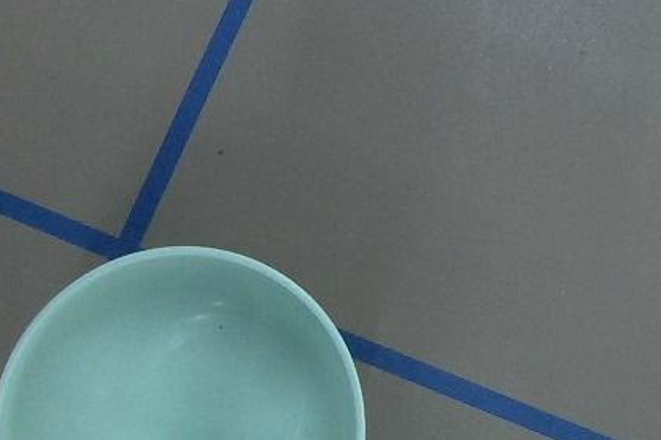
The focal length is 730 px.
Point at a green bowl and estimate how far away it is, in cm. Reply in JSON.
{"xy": [181, 389], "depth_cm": 31.3}
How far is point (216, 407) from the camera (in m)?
0.314
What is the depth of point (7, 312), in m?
0.321
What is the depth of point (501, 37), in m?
0.345
